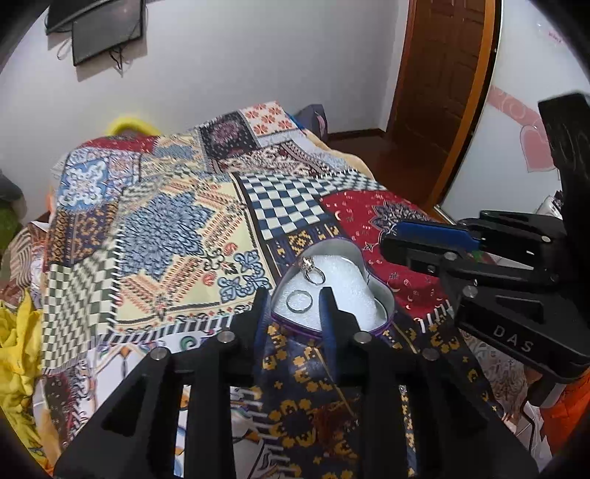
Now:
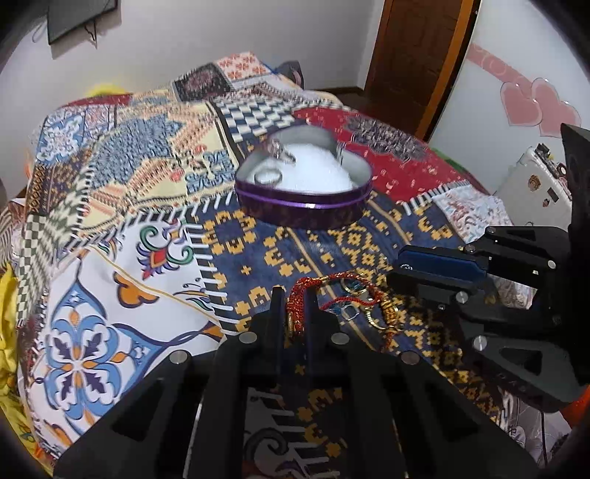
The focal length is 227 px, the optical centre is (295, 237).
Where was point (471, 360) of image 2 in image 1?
on the gripper
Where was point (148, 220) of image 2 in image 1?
[186, 330]
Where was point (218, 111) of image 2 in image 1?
[246, 195]
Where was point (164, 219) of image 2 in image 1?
[201, 329]
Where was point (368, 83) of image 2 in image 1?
[389, 125]
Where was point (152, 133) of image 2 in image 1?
[180, 219]
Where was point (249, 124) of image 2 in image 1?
[278, 217]
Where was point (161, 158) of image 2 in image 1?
[192, 255]
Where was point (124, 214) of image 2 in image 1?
[161, 318]
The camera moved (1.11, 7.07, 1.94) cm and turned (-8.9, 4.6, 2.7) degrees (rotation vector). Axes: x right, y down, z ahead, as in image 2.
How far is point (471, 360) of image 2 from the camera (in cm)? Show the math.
In image 1: it moves with the camera, so can't triangulate
Estimated depth ~ 6.9 cm
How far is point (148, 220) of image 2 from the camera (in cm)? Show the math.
In image 1: (186, 330)
Lens distortion: too large to triangulate
Estimated depth ~ 15.0 cm
